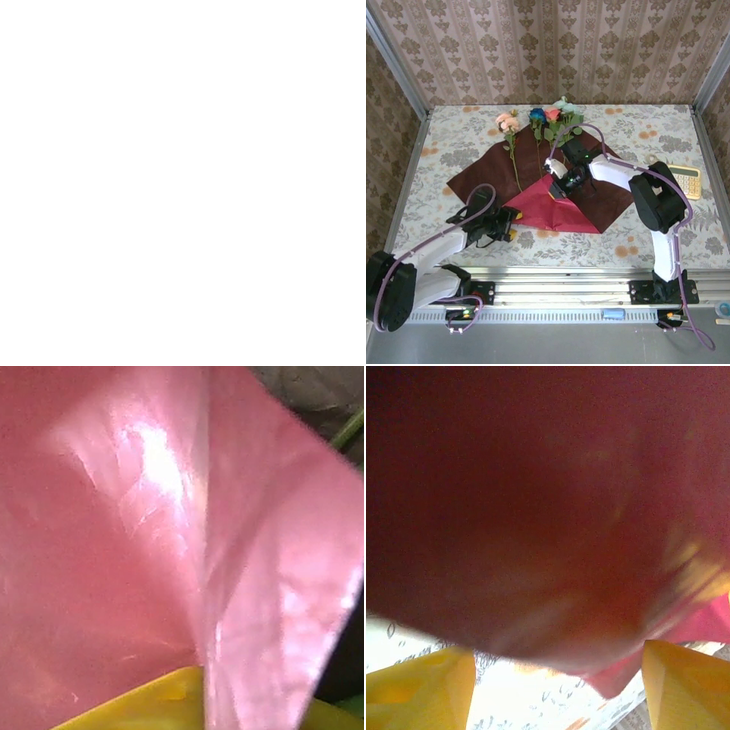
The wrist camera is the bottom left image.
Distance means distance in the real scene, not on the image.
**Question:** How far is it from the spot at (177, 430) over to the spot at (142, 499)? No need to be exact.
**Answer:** About 2 cm

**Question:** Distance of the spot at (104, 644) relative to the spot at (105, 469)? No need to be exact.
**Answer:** About 5 cm

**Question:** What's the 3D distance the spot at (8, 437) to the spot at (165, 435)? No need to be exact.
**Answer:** About 6 cm

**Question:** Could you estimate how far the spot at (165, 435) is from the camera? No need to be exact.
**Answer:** About 12 cm

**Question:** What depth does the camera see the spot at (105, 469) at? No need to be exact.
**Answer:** About 14 cm

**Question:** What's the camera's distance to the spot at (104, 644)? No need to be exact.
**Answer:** About 14 cm

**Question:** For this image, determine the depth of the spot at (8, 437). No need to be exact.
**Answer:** About 15 cm

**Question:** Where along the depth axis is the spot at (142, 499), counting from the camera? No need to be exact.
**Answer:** About 13 cm

